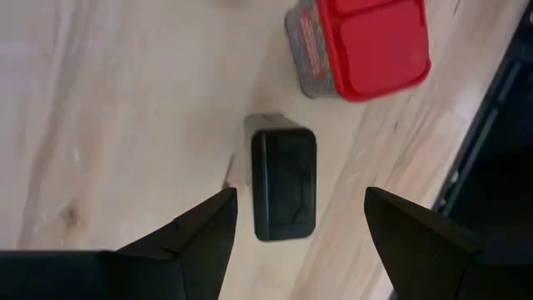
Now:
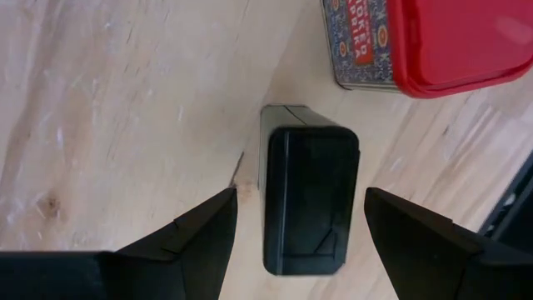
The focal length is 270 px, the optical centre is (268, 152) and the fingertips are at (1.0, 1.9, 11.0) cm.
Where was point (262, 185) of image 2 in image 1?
[249, 180]
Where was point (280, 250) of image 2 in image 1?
[266, 221]
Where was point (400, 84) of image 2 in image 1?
[341, 95]
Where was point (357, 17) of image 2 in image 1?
[310, 46]
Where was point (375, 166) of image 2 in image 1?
[343, 158]
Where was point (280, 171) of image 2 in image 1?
[260, 163]
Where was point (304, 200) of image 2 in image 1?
[280, 182]
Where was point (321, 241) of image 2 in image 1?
[296, 212]
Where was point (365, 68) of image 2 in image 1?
[320, 83]
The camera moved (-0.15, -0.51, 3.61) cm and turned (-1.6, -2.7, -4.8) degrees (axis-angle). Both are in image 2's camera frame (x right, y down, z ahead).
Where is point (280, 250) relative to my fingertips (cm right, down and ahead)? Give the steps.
Match in image 1: (266, 221)
Lens distortion: small
With the camera's turn undone = (266, 221) rotated by (1.6, 2.7, 4.8) degrees = (273, 213)
Parallax in y = 213 − 250 = -37 px
Pixels from centre = 213 − 152 = 61 px
Depth = (focal length × move down − pixels from centre × move ahead) / parallax = (270 × (-0.51) − 61 × 3.61) / (-37) = (-137.7 − 220.21) / (-37) = -357.91 / (-37) = 9.7 cm
Right of the camera = (x − centre x) × depth / focal length = (280 − 268) × 9.7 / 270 = 0.4 cm
Down from the camera = (y − centre y) × depth / focal length = (250 − 152) × 9.7 / 270 = 3.5 cm
Offset = (right, down, depth) − fingertips = (0.4, 3.5, 9.7) − (1.0, 1.9, 11.0) = (-0.6, 1.6, -1.3) cm
Between the fingers? maybe
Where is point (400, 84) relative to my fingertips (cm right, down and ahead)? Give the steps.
Match in image 1: (341, 95)
Lens distortion: small
With the camera's turn undone = (341, 95) rotated by (1.6, 2.7, 4.8) degrees = (360, 93)
Parallax in x = 360 − 400 = -40 px
Pixels from centre = 360 − 268 = 92 px
Depth = (focal length × move right − pixels from centre × move ahead) / parallax = (270 × (-0.15) − 92 × 3.61) / (-40) = (-40.5 − 332.12) / (-40) = -372.62 / (-40) = 9.3 cm
Right of the camera = (x − centre x) × depth / focal length = (400 − 268) × 9.3 / 270 = 4.5 cm
Down from the camera = (y − centre y) × depth / focal length = (84 − 152) × 9.3 / 270 = -2.3 cm
Offset = (right, down, depth) − fingertips = (4.5, -2.3, 9.3) − (1.0, 1.9, 11.0) = (3.5, -4.2, -1.7) cm
Between the fingers? no
